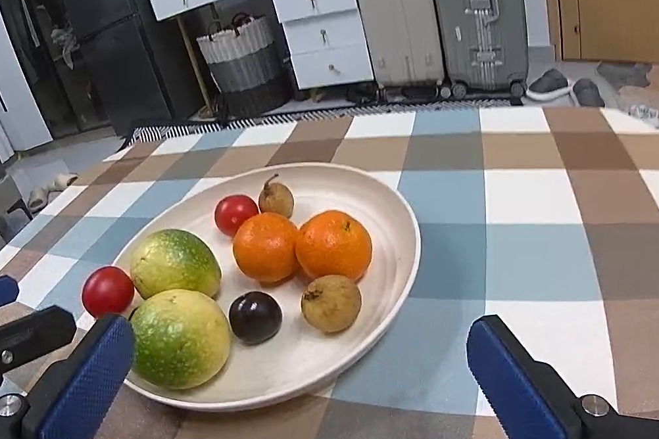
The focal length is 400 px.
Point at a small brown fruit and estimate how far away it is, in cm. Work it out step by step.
Position in the image: (331, 304)
Endpoints: (301, 304), (361, 304)
Apparent size = 361 - 301 = 60 px
Real size ≈ 2.8 cm
Depth = focal length · real size / apparent size = 400 · 2.8 / 60 = 18.7 cm
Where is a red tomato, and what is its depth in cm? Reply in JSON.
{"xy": [108, 289], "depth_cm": 20.5}
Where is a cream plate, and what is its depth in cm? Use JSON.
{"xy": [298, 361], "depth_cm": 18.6}
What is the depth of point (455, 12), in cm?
130.6
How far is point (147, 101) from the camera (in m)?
2.044
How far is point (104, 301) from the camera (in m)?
0.203
